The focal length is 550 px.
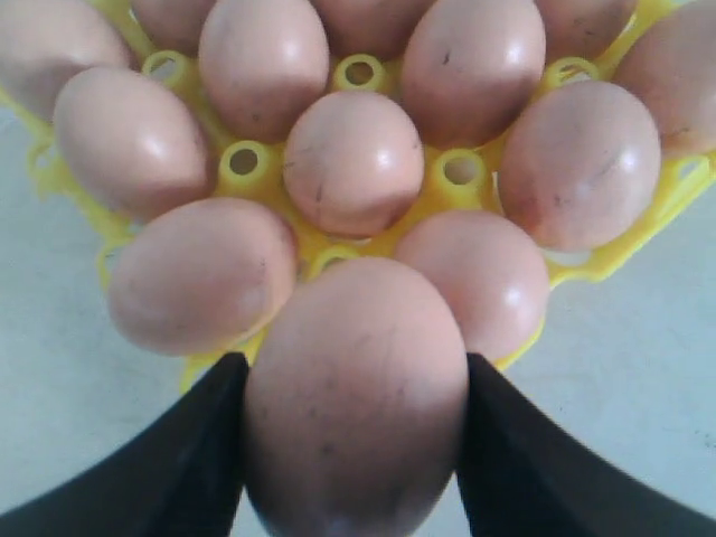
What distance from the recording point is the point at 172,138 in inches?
6.65

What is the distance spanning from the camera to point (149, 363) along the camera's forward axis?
0.669ft

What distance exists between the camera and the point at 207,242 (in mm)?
149

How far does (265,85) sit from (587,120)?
9.2 centimetres

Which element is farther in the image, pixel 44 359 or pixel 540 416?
pixel 44 359

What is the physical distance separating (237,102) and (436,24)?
65 millimetres

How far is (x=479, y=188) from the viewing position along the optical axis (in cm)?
16.5

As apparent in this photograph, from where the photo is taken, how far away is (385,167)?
5.89 inches

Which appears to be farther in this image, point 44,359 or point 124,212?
point 44,359

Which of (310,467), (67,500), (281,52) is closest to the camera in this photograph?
(67,500)

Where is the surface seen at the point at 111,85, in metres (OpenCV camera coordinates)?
(-0.072, -0.047, 0.163)

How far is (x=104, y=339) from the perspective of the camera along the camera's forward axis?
20.9 centimetres

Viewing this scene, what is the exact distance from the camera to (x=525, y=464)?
7.8cm

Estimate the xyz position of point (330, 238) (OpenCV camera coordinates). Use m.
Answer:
(-0.008, -0.002, 0.170)

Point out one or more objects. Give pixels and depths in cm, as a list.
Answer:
- yellow tray (244,165): 18.0 cm

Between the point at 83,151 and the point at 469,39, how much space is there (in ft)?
0.379

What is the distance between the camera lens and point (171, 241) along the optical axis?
14.9cm

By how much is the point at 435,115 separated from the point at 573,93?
39 mm
